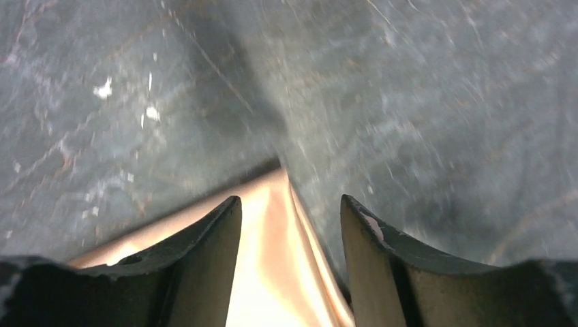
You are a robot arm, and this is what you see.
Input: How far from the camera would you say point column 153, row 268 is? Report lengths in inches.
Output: I'd say 2.5 inches.
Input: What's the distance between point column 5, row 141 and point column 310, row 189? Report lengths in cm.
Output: My estimate is 17.1 centimeters.
